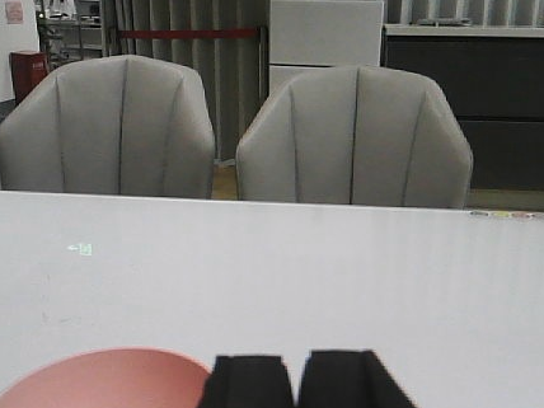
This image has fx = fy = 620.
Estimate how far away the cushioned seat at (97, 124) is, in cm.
132.1
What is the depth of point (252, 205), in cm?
92.0
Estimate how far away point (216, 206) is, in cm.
91.0
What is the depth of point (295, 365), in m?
0.511
